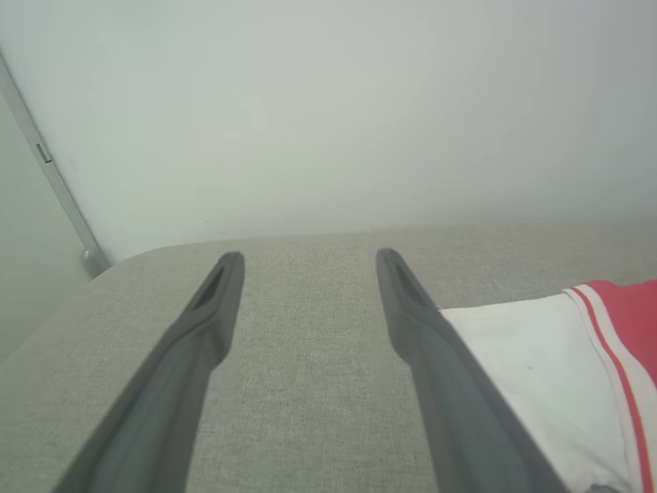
Operator: What's the depth of the pale wall seen at (368, 103) in this frame?
1. 120.2cm
2. 78.6cm
3. 51.5cm
Robot: 3
Operator: Report the point-to-point distance between the pale wall seen at (368, 103) and the garment seen at (608, 370).
1. 31.6cm
2. 44.7cm
Robot: 2
Operator: Not the pixel distance, the real one: how far is point (492, 66) from point (3, 63)?
1. 80.0cm
2. 43.7cm
3. 268.1cm
4. 146.5cm
Robot: 1
Operator: How much distance separates the camera from the garment seen at (608, 370)?
1. 12.1cm
2. 34.0cm
3. 20.2cm
4. 57.1cm
Robot: 3
